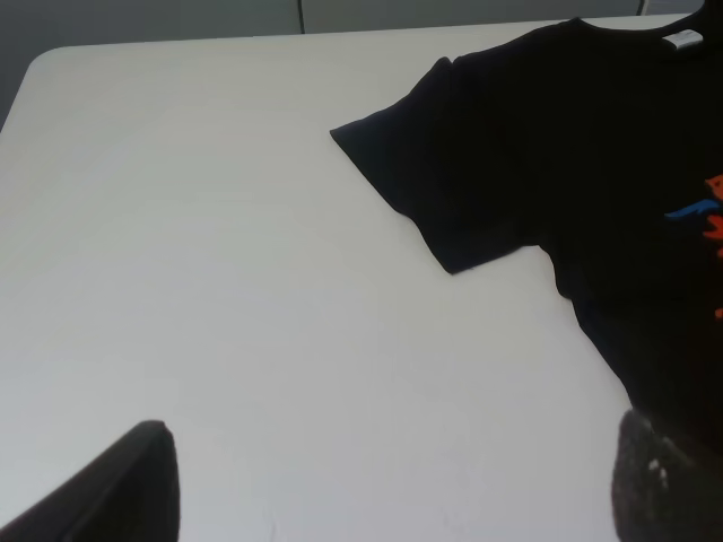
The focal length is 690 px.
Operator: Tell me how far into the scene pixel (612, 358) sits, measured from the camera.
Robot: About 40.1cm
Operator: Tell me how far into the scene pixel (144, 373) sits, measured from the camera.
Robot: About 40.7cm
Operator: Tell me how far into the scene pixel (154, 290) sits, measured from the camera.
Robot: About 44.5cm
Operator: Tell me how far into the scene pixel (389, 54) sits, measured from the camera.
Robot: About 59.9cm
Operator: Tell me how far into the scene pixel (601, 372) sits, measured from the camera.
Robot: About 40.2cm
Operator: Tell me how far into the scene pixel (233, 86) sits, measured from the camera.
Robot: About 57.5cm
